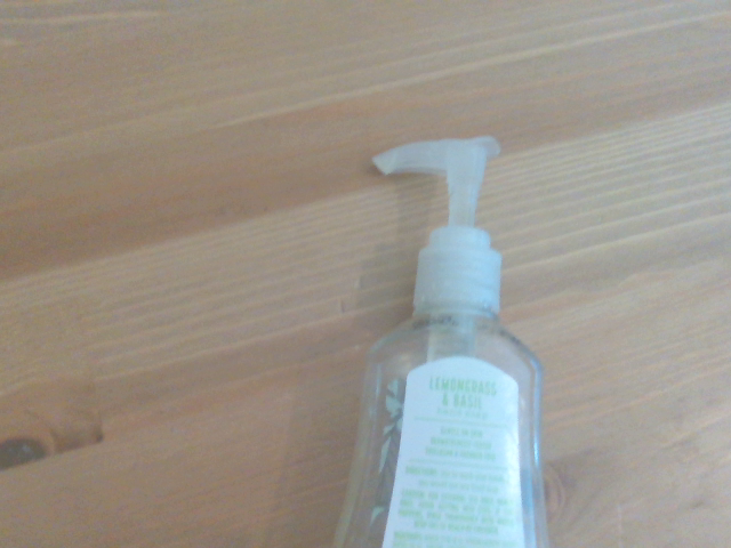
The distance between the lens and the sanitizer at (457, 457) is 0.196 metres.
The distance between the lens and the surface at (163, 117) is 0.250 metres.
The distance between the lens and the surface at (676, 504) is 0.235 metres.
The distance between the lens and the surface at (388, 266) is 0.245 metres.
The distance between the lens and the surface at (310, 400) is 0.232 metres.
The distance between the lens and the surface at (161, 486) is 0.222 metres.
